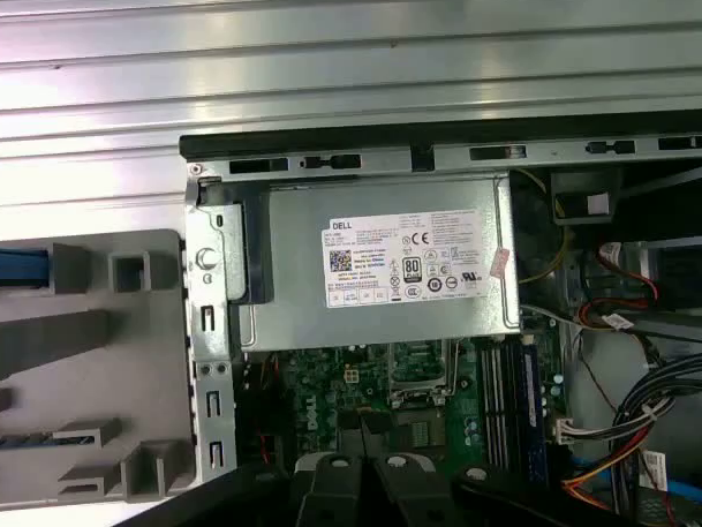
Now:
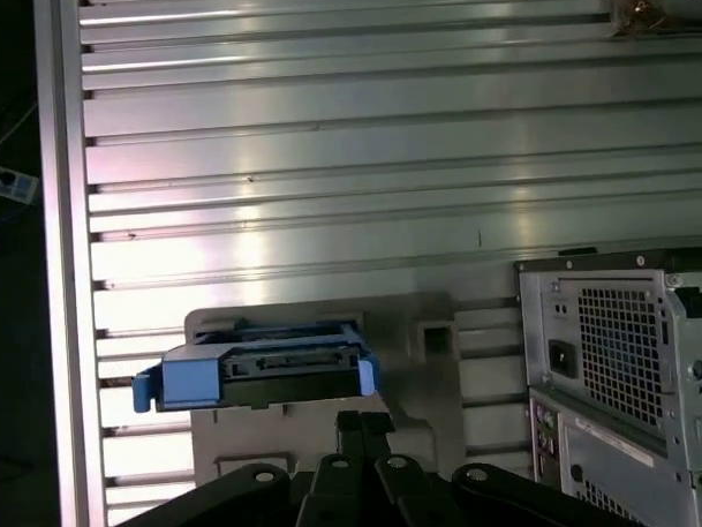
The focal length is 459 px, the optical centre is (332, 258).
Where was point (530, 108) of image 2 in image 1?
[266, 47]
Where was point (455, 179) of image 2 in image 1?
[187, 117]
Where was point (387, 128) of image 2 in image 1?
[120, 67]
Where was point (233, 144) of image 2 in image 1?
out of view
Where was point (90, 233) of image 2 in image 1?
out of view
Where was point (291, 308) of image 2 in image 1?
[15, 245]
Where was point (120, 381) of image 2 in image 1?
out of view
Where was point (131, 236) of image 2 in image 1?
out of view
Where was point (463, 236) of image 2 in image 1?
hidden
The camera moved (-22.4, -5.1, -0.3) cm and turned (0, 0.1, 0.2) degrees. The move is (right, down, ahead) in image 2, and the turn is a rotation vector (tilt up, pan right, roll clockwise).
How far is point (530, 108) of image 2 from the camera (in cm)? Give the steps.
Match in image 1: (266, 47)
Lens distortion: small
Corrected for the turn = (266, 47) rotated by (0, -0.1, -0.2) degrees = (264, 47)
Disparity in x = 264 - 530 = -266 px
Pixels from centre = 264 - 332 = -68 px
Depth = (focal length × move right - pixels from centre × move ahead) / disparity = (459 × (-22.4) - (-68) × (-0.3)) / (-266) = (-10281.6 - 20.4) / (-266) = -10302 / (-266) = 38.7 cm
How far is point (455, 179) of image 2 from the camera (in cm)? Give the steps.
Match in image 1: (187, 117)
Lens distortion: small
Corrected for the turn = (187, 117) rotated by (0, -0.1, -0.2) degrees = (186, 117)
Disparity in x = 186 - 455 = -269 px
Pixels from centre = 186 - 332 = -146 px
Depth = (focal length × move right - pixels from centre × move ahead) / disparity = (459 × (-22.4) - (-146) × (-0.3)) / (-269) = (-10281.6 - 43.8) / (-269) = -10325.4 / (-269) = 38.4 cm
